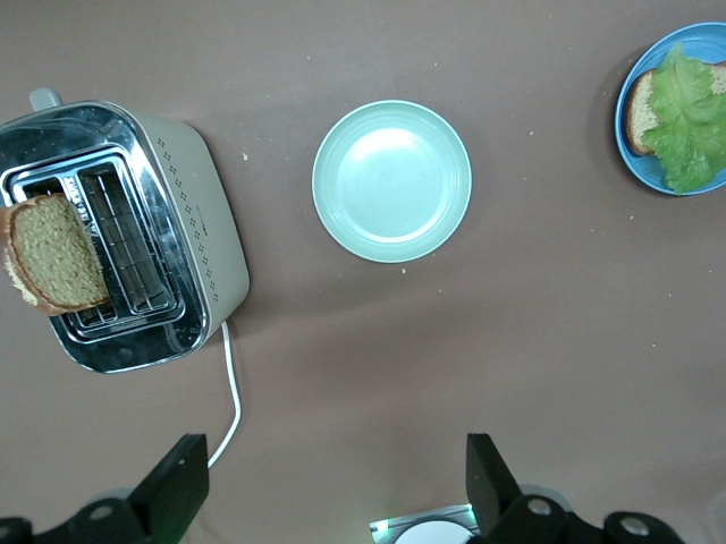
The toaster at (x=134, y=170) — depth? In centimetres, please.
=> The depth is 38.8 centimetres.
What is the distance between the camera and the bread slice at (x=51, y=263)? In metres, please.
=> Estimated at 0.382 metres.
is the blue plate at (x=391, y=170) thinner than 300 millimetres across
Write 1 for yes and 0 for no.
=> 1
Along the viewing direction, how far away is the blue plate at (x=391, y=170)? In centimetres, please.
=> 56.1 centimetres.
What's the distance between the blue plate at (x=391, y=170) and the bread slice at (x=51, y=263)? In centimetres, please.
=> Approximately 37.8 centimetres.
